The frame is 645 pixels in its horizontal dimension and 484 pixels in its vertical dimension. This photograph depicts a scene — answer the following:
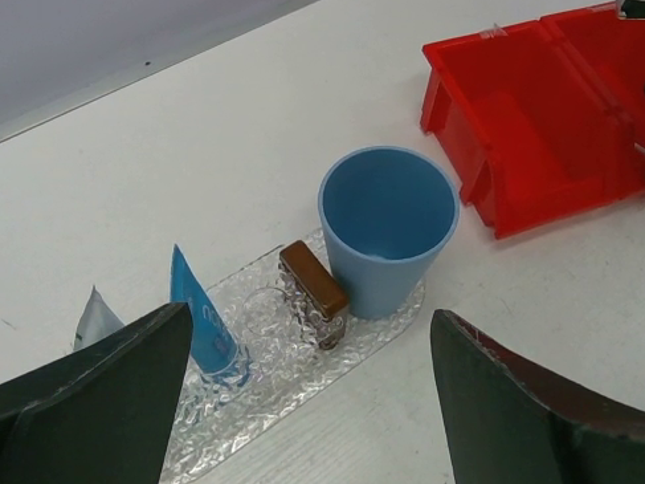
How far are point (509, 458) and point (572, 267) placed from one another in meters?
0.409

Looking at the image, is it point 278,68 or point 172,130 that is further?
point 278,68

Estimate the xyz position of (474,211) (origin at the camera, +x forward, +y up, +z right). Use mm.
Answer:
(476, 28, 139)

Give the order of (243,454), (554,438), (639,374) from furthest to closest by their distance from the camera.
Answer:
(639,374) > (243,454) > (554,438)

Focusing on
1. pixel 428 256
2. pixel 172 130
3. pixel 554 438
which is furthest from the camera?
pixel 172 130

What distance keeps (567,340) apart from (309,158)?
27.9 cm

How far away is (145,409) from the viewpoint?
0.112 metres

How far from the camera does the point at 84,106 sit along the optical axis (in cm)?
53.4

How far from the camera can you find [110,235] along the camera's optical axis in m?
0.462

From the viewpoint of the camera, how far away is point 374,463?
0.371 meters

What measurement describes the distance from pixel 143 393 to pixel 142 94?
493mm

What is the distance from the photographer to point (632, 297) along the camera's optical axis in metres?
0.434

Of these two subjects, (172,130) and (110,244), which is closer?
(110,244)

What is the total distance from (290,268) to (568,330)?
0.780 feet

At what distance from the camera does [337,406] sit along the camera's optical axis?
39.1 centimetres

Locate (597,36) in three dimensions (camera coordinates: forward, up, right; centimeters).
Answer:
(51.9, 20.4, 27.4)

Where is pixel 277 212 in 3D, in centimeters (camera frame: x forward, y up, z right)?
(47.4, 2.6, -4.1)

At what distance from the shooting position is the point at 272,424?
15.08 inches

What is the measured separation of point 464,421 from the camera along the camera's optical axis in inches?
4.42

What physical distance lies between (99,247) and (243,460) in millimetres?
223

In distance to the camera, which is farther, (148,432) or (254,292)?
(254,292)

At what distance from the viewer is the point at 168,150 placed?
1.667 ft

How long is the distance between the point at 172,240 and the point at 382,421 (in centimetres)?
23.4
